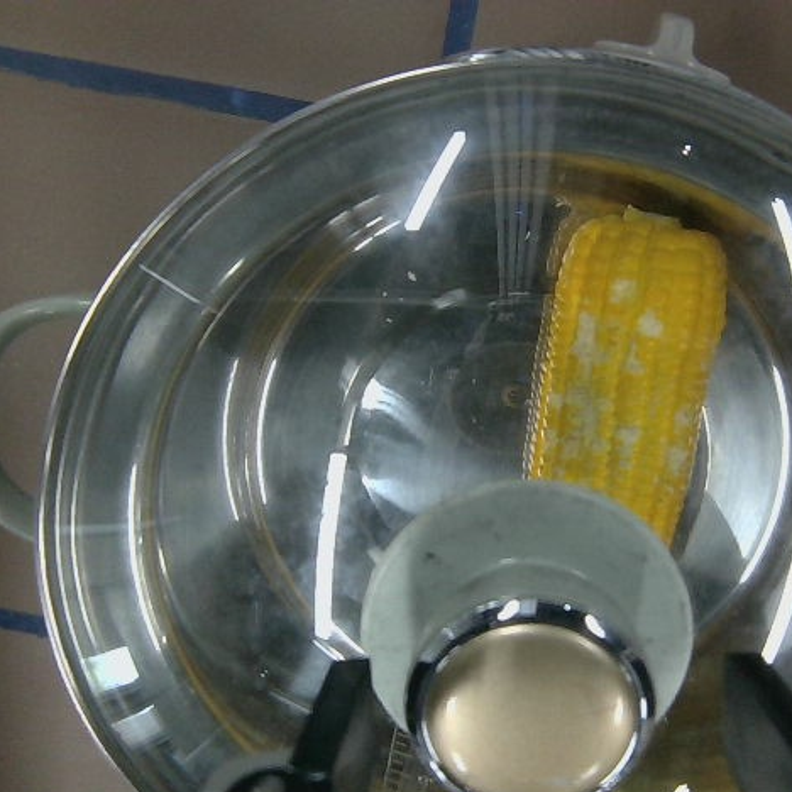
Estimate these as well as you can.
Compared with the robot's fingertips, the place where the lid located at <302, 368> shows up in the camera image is higher.
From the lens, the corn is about 218 mm away.
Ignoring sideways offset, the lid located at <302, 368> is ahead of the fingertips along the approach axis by 106 mm.
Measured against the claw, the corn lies right.
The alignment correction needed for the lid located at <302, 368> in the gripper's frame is 74 mm left and 62 mm up.
